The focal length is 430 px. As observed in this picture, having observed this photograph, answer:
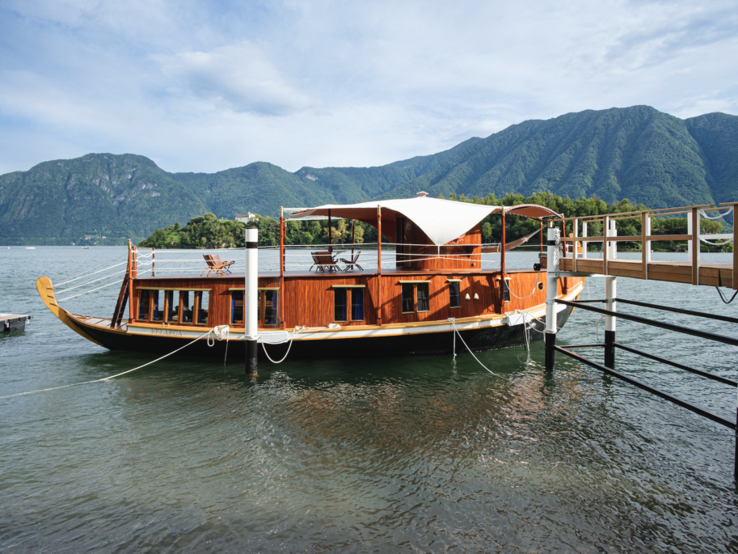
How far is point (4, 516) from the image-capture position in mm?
6433

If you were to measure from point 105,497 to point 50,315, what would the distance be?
24.5m

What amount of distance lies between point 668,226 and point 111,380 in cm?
7356

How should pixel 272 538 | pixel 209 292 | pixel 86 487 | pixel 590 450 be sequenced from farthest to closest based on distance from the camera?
1. pixel 209 292
2. pixel 590 450
3. pixel 86 487
4. pixel 272 538

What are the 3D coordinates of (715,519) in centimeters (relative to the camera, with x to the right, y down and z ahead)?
(512, 359, 651)

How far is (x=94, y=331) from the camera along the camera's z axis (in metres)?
14.9

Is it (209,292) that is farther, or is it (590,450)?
(209,292)

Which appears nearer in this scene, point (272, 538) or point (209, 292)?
point (272, 538)

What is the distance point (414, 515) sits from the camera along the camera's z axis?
6525mm

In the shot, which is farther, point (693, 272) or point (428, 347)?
point (428, 347)

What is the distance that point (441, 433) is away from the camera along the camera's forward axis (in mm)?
9189

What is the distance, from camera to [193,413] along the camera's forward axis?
10104 mm

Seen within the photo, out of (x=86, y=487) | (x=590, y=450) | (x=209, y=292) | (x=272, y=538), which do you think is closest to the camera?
(x=272, y=538)

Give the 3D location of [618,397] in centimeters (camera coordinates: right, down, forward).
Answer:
(658, 318, 1156)

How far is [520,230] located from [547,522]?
2712 inches

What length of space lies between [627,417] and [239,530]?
8858 millimetres

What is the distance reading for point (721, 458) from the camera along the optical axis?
324 inches

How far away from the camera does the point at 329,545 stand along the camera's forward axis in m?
5.84

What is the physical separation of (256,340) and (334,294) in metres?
2.79

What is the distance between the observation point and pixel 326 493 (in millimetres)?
6974

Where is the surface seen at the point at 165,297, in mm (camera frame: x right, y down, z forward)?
(-6746, 679, 14118)

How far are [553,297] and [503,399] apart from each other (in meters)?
3.68

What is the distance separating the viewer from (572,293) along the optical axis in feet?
56.4
